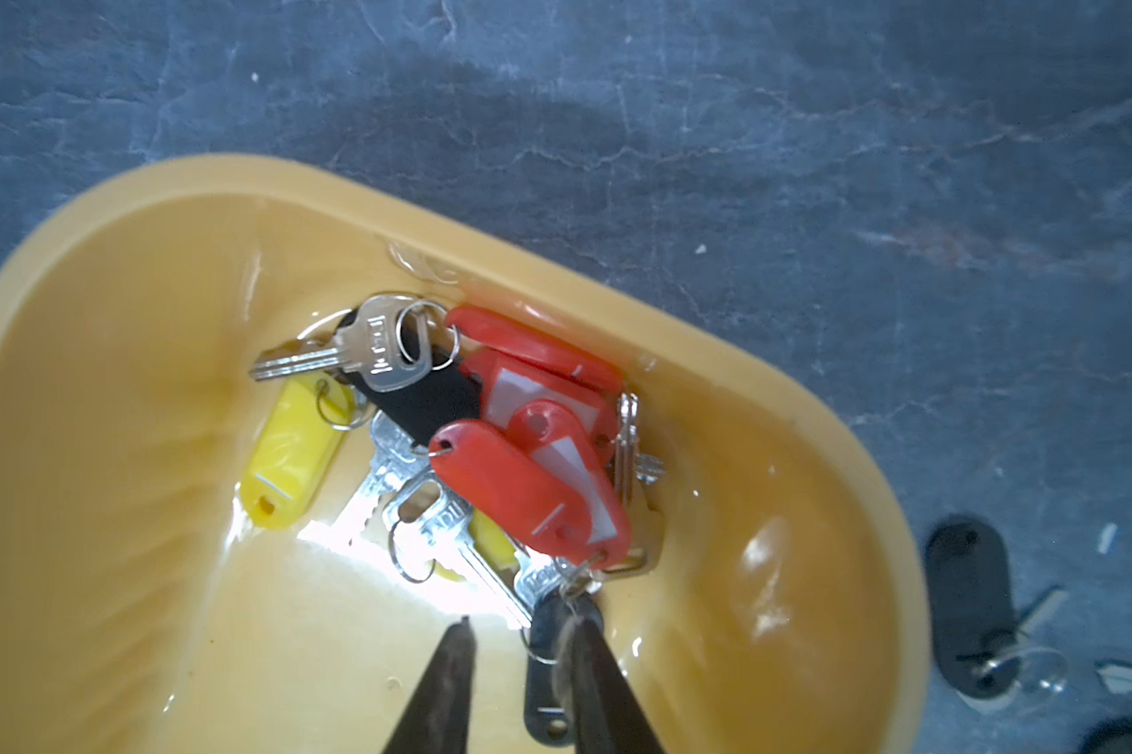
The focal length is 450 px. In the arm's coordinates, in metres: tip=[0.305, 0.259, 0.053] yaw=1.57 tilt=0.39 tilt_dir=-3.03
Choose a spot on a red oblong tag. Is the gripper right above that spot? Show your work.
Red oblong tag: at (483, 468)
Spot straight below the gripper: (530, 554)
Gap right in the image ≈ -0.012 m
Gap up in the image ≈ 0.026 m
Image right, in the arm's axes = (cos(yaw), sin(yaw)) = (cos(1.57), sin(1.57)) = (0.001, 1.000)
Image up, in the arm's axes = (-sin(yaw), cos(yaw)) = (-1.000, 0.001)
Move = gap right × image right + gap up × image up = -0.012 × (0.001, 1.000) + 0.026 × (-1.000, 0.001) = (-0.026, -0.012) m
New position = tip + move = (0.305, 0.259) + (-0.026, -0.012) = (0.279, 0.247) m
Distance to move = √((-0.026)² + (-0.012)²) = 0.029 m
Lined up (within 0.02 m)? 0.029 ≥ 0.02, so no
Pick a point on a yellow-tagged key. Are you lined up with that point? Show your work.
Yellow-tagged key: at (296, 446)
Spot straight below the gripper: (530, 554)
Gap right in the image ≈ -0.069 m
Gap up in the image ≈ 0.028 m
Image right, in the arm's axes = (cos(yaw), sin(yaw)) = (cos(1.57), sin(1.57)) = (0.001, 1.000)
Image up, in the arm's axes = (-sin(yaw), cos(yaw)) = (-1.000, 0.001)
Move = gap right × image right + gap up × image up = -0.069 × (0.001, 1.000) + 0.028 × (-1.000, 0.001) = (-0.028, -0.069) m
New position = tip + move = (0.305, 0.259) + (-0.028, -0.069) = (0.277, 0.190) m
Distance to move = √((-0.028)² + (-0.069)²) = 0.074 m
Lined up (within 0.02 m)? 0.074 ≥ 0.02, so no
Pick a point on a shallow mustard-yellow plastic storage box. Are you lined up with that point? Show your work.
Shallow mustard-yellow plastic storage box: at (126, 635)
Spot straight below the gripper: (530, 554)
Gap right in the image ≈ -0.110 m
Gap up in the image ≈ -0.019 m
Image right, in the arm's axes = (cos(yaw), sin(yaw)) = (cos(1.57), sin(1.57)) = (0.001, 1.000)
Image up, in the arm's axes = (-sin(yaw), cos(yaw)) = (-1.000, 0.001)
Move = gap right × image right + gap up × image up = -0.110 × (0.001, 1.000) + (-0.019) × (-1.000, 0.001) = (0.019, -0.110) m
New position = tip + move = (0.305, 0.259) + (0.019, -0.110) = (0.324, 0.149) m
Distance to move = √(0.019² + (-0.110)²) = 0.112 m
Lined up (within 0.02 m)? 0.112 ≥ 0.02, so no
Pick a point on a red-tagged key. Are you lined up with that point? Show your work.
Red-tagged key: at (546, 431)
Spot straight below the gripper: (530, 554)
Gap right in the image ≈ 0.004 m
Gap up in the image ≈ 0.034 m
Image right, in the arm's axes = (cos(yaw), sin(yaw)) = (cos(1.57), sin(1.57)) = (0.001, 1.000)
Image up, in the arm's axes = (-sin(yaw), cos(yaw)) = (-1.000, 0.001)
Move = gap right × image right + gap up × image up = 0.004 × (0.001, 1.000) + 0.034 × (-1.000, 0.001) = (-0.034, 0.004) m
New position = tip + move = (0.305, 0.259) + (-0.034, 0.004) = (0.271, 0.263) m
Distance to move = √((-0.034)² + 0.004²) = 0.034 m
Lined up (within 0.02 m)? 0.034 ≥ 0.02, so no
